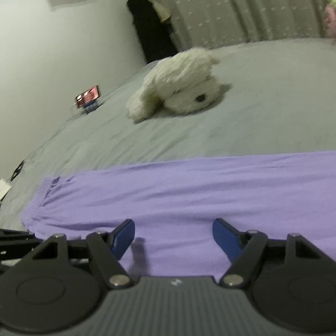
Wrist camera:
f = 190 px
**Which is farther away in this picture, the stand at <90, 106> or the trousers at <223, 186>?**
Probably the stand.

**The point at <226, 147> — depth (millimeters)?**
230mm.

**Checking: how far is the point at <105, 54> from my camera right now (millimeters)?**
It's roughly 1744mm from the lens.

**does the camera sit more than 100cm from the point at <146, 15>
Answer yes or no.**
Yes

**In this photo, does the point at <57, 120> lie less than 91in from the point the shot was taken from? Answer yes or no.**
Yes

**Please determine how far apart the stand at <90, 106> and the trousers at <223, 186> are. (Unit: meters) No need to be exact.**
Somewhere around 1.04m.

